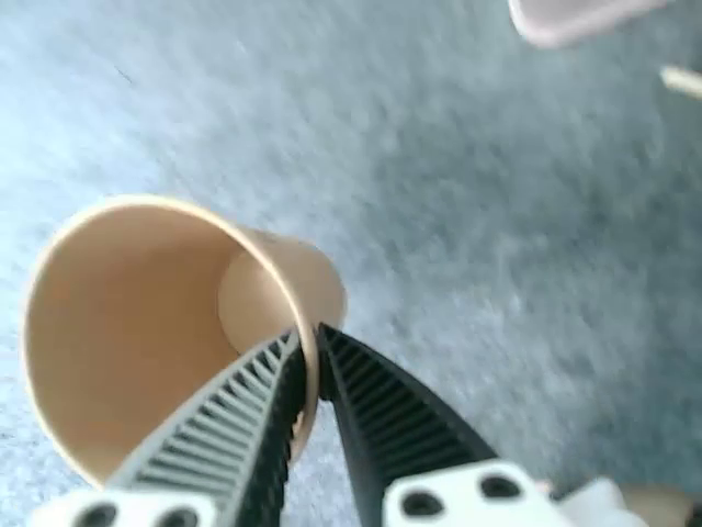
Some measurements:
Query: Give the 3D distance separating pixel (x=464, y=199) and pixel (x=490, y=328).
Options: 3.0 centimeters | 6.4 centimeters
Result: 6.4 centimeters
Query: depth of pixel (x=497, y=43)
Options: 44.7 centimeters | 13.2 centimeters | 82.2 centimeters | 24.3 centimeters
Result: 24.3 centimeters
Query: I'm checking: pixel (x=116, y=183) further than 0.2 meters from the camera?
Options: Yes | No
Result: Yes
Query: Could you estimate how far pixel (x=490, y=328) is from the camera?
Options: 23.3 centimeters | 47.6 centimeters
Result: 23.3 centimeters
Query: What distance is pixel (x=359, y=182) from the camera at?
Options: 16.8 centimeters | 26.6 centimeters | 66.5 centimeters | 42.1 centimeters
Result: 26.6 centimeters
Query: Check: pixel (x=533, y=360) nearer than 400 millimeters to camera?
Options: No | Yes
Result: Yes
